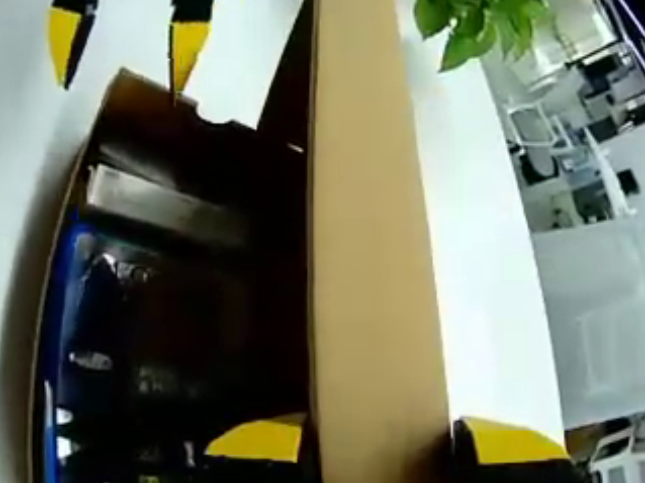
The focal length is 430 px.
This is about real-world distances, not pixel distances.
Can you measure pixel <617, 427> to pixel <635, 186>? ~323.5 cm
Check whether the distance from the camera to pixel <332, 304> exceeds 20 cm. No
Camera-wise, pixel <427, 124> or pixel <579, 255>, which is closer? Pixel <427, 124>
